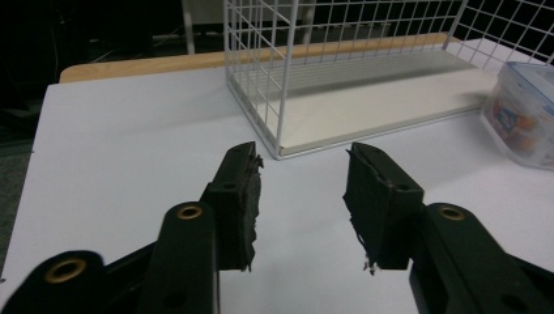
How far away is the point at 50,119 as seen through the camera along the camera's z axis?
28.2 centimetres

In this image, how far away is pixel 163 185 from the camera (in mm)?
234

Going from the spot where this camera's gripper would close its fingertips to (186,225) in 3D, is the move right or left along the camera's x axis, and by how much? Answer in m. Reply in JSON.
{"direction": "left", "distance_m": 0.031}

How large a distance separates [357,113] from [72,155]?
286 millimetres

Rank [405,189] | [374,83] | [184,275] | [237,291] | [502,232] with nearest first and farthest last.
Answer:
[184,275] → [405,189] → [237,291] → [502,232] → [374,83]

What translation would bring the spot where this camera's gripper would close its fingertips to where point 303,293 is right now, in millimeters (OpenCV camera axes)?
(7, 79, 66)

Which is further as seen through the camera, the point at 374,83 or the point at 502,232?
the point at 374,83

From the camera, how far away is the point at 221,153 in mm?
266

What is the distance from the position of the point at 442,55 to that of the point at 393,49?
81mm

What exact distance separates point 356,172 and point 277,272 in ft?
0.39

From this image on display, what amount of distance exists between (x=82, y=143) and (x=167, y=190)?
105 mm

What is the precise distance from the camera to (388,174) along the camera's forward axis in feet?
0.27

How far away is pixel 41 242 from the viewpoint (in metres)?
0.19

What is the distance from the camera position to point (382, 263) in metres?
0.08

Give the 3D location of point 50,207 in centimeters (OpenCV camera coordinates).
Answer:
(-17.0, 3.7, 21.0)

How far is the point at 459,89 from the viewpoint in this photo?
1.273 ft

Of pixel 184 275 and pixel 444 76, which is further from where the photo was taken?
pixel 444 76

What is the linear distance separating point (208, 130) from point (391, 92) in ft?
0.77

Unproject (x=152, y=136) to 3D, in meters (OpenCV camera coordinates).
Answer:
(-0.122, -0.020, 0.275)

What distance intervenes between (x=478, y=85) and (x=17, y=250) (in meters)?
0.53

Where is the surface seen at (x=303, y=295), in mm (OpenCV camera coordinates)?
(17, 87, 179)

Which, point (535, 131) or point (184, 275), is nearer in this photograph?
point (184, 275)

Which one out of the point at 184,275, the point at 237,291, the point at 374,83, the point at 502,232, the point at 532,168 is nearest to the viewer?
the point at 184,275

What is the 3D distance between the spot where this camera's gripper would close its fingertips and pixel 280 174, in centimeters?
14.1

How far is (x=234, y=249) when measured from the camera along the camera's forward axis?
0.264 feet

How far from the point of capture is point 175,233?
0.212ft

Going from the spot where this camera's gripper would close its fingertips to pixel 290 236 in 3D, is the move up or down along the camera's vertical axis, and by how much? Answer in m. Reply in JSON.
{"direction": "down", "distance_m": 0.050}
